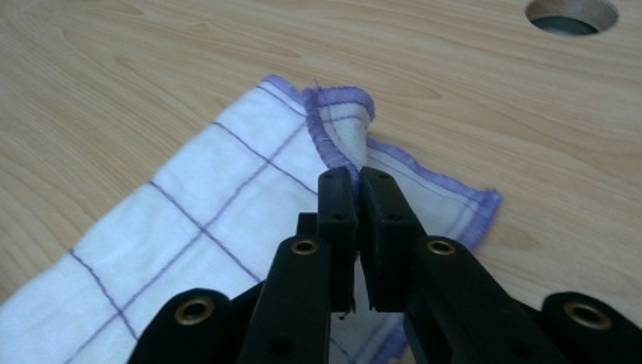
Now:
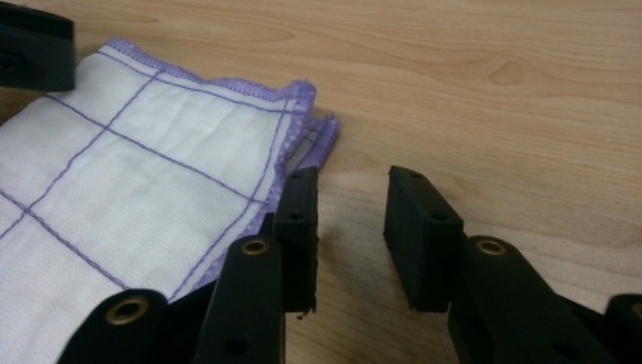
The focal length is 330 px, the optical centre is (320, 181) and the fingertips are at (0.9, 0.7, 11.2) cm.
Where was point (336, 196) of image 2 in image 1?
[501, 271]
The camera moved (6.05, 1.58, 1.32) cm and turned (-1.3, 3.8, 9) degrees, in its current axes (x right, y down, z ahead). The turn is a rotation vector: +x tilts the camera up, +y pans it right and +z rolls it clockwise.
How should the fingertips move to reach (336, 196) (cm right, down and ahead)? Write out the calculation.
Same point in image 1: (501, 271)
Lens distortion: small
Corrected for the turn = (501, 271) rotated by (1.3, -3.8, -9) degrees = (483, 234)
Shift in x = 483 - 336 = 147 px
Pixels from centre = 483 - 320 = 163 px
Depth = (focal length * move right - pixels from centre * move ahead) / shift = (330 * 6.05 - 163 * 1.32) / 147 = (1996.5 - 215.16) / 147 = 1781.34 / 147 = 12.1 cm
Right of the camera = (x - centre x) * depth / focal length = (336 - 320) * 12.1 / 330 = 0.6 cm
Down from the camera = (y - centre y) * depth / focal length = (196 - 181) * 12.1 / 330 = 0.6 cm
Offset = (right, down, depth) - fingertips = (0.6, 0.6, 12.1) - (0.9, 0.7, 11.2) = (-0.3, -0.1, 0.9) cm
Between the fingers? maybe
